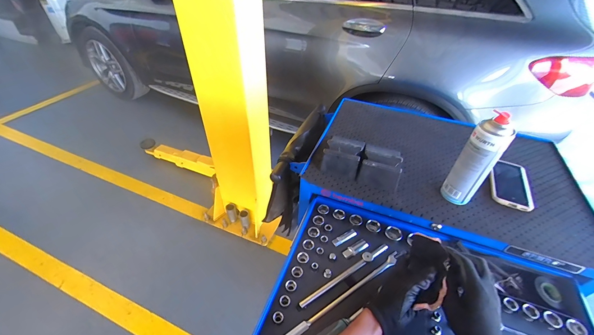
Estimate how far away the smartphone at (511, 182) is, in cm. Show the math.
Edges: (511, 162), (511, 208)
True size across the view ~ 11.6 cm
Size in pixels = 208 - 162 = 46 px
Focal length ~ 260 px
Depth = focal length * true size / size in pixels = 260 * 11.6 / 46 = 65.6 cm
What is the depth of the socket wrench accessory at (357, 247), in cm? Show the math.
Edges: (343, 256), (367, 242)
True size across the view ~ 6.4 cm
Size in pixels = sqrt((367 - 343)**2 + (256 - 242)**2) = 28 px
Depth = focal length * true size / size in pixels = 260 * 6.4 / 28 = 59.4 cm
